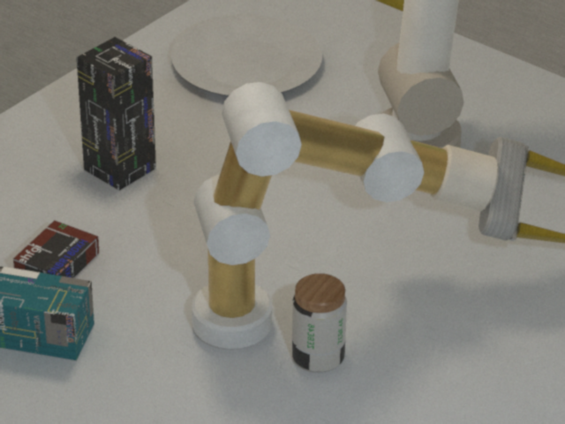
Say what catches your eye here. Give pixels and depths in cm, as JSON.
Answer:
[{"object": "box", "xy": [116, 112], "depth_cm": 237.2}]

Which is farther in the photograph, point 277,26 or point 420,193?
point 277,26

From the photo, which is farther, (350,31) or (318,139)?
(350,31)

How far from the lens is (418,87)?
7.916 feet

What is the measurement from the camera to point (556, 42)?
14.843ft

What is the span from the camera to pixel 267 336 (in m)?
2.216

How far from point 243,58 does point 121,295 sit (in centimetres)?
56.1

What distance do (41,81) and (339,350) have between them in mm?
2346

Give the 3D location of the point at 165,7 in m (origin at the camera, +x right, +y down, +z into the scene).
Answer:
(-0.297, -0.520, 4.637)

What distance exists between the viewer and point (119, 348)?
7.204 feet

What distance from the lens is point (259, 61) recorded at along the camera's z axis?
269.9cm

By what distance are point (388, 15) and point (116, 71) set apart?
2.020 feet

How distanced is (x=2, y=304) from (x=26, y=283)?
0.045 metres

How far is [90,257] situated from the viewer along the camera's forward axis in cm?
232.2

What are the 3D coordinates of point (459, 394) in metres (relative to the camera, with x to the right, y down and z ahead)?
(0.208, 0.214, 2.139)

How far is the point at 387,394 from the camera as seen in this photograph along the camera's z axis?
2137 millimetres

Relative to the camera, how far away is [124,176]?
2440 millimetres

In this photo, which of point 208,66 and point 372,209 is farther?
point 208,66
